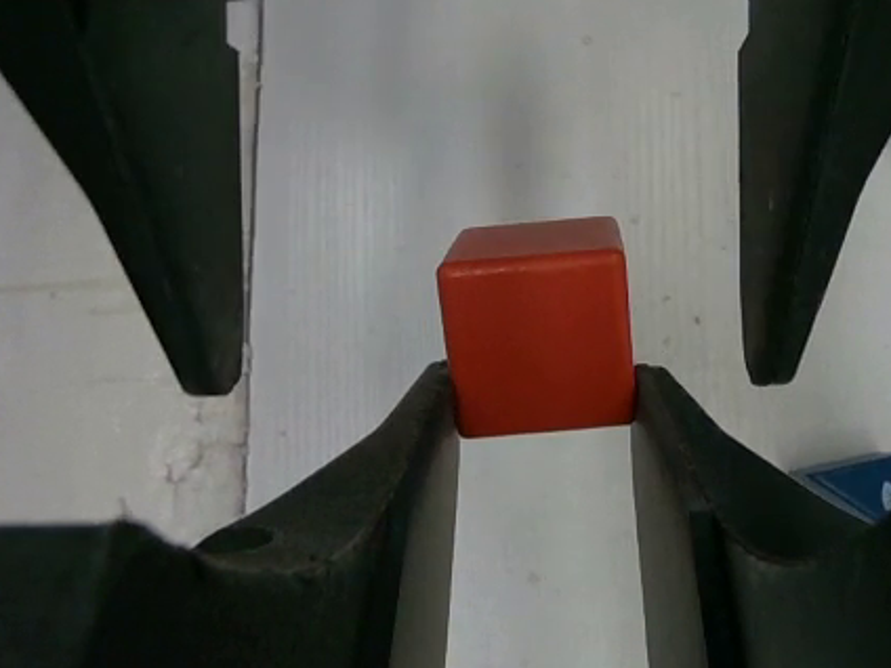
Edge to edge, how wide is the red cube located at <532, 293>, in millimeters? 30 mm
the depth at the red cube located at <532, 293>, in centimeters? 13.3 cm
